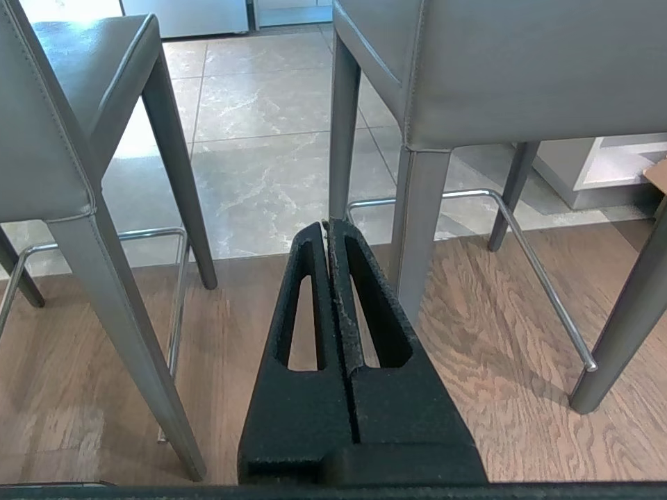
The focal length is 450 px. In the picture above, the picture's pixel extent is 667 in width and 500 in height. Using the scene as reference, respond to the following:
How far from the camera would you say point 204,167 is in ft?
4.465

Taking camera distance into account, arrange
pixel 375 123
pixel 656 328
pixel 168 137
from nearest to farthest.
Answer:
pixel 168 137 → pixel 656 328 → pixel 375 123

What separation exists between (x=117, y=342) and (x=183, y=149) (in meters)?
0.384

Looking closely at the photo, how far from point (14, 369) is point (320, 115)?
1.211m

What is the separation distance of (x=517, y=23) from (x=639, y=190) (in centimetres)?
105.5

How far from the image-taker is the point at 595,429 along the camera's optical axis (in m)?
0.790

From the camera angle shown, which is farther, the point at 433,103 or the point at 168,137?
the point at 168,137

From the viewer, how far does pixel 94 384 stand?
0.810m

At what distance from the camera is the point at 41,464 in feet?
2.306

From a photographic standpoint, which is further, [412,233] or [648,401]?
[648,401]

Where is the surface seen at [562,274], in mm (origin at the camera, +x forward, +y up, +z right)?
(1051, -55, 507)

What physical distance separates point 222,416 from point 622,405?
69.5 centimetres

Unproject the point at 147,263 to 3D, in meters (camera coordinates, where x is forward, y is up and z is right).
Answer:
(1.045, -0.033, -0.447)

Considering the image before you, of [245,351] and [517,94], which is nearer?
[517,94]

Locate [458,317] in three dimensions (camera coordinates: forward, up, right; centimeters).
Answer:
(95.2, -14.0, 25.5)

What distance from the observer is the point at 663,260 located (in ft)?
1.941

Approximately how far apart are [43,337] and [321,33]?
1.952 meters

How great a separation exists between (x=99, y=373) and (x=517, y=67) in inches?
33.05

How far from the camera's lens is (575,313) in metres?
0.969

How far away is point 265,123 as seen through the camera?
1.569 metres

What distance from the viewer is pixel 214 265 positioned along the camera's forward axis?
3.442 ft

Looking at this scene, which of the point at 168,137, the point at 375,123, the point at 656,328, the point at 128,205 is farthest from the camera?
the point at 375,123

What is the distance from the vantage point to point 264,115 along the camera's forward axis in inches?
63.54
